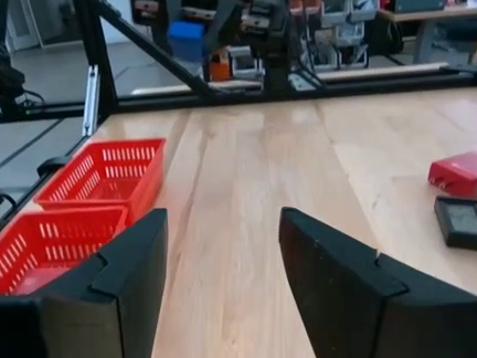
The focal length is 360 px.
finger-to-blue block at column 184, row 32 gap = 0.324 m.
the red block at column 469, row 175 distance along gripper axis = 0.238 m.
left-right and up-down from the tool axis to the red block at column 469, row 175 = Right by 0.275 m and down by 0.084 m.
